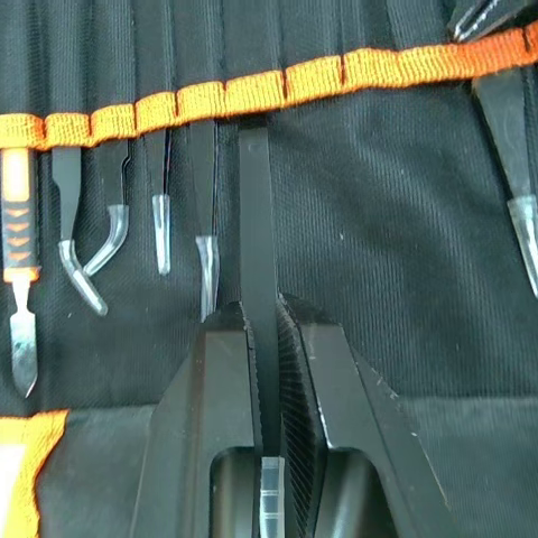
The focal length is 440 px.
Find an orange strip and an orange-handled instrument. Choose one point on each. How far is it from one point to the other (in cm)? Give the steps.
Orange strip: pixel (364, 67), depth ≈ 12.1 cm
Orange-handled instrument: pixel (18, 178), depth ≈ 14.0 cm
Difference in the image plane ≈ 10.8 cm
Depth difference = 14.0 - 12.1 = 1.9 cm
Distance = √(difference in the image plane² + depth difference²) = √(10.8² + 1.9²) = 11.0 cm
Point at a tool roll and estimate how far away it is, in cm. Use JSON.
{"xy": [128, 165], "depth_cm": 14.2}
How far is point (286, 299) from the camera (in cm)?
9.2
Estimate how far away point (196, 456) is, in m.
0.058
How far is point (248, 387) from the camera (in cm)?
6.6
